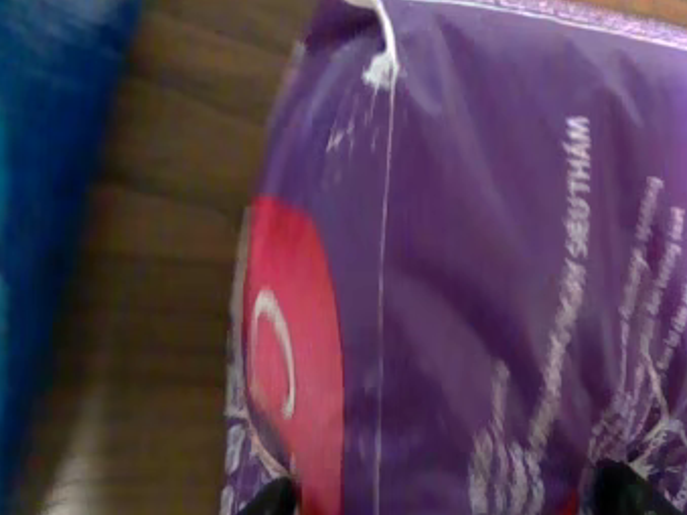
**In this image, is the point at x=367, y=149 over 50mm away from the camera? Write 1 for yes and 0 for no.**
1

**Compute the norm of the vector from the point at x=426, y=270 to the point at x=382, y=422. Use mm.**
16mm

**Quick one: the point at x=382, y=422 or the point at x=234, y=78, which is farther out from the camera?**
The point at x=234, y=78

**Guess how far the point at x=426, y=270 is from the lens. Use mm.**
65mm

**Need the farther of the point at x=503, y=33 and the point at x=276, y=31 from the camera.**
The point at x=276, y=31

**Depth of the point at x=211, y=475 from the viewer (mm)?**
111mm

